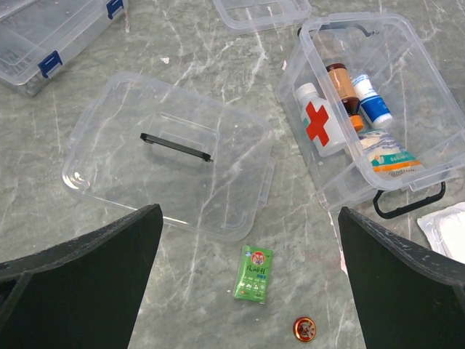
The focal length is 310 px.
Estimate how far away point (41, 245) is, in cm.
31.8
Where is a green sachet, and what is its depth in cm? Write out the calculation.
Pixel: (253, 273)
Edges: (249, 300), (257, 247)
Apparent span = sqrt((257 - 249)^2 + (300 - 247)^2) = 54 px
True span ≈ 5.7 cm
Distance = focal length * true span / apparent span = 310 * 5.7 / 54 = 32.7 cm
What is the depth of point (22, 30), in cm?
35.0
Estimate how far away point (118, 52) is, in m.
0.418
